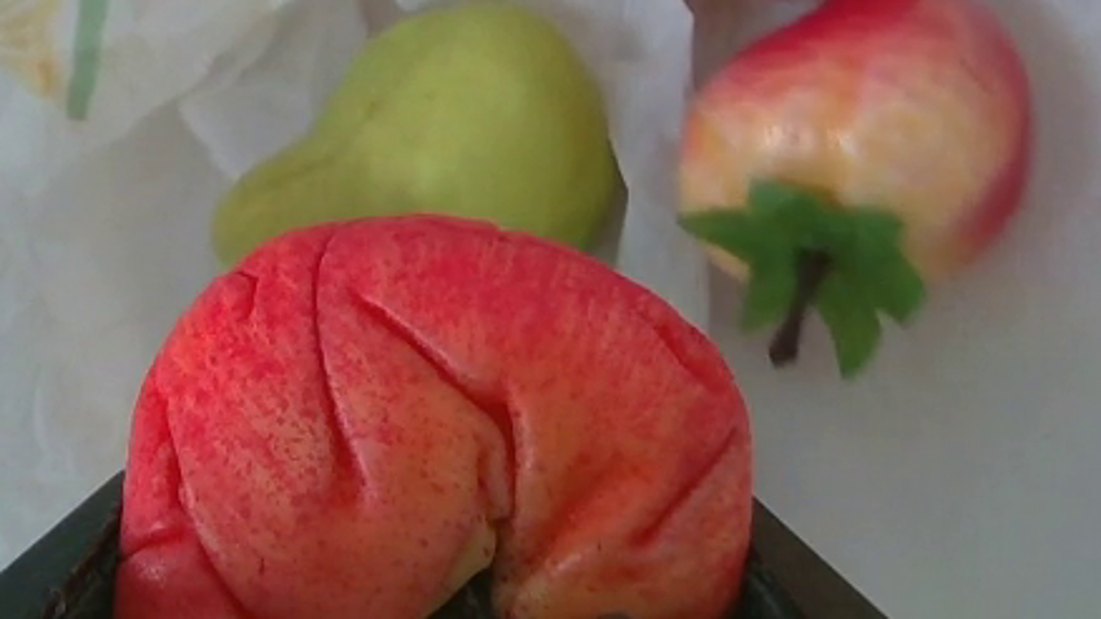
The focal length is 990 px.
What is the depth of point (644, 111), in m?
0.201
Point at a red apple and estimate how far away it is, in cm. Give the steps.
Position in the image: (431, 474)
Edges: (124, 508), (750, 508)
Apparent span = 750 - 124 = 626 px
Physical span ≈ 4.9 cm
Depth = focal length * physical span / apparent span = 990 * 4.9 / 626 = 7.7 cm
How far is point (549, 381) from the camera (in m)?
0.077
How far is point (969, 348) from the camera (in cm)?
19.0
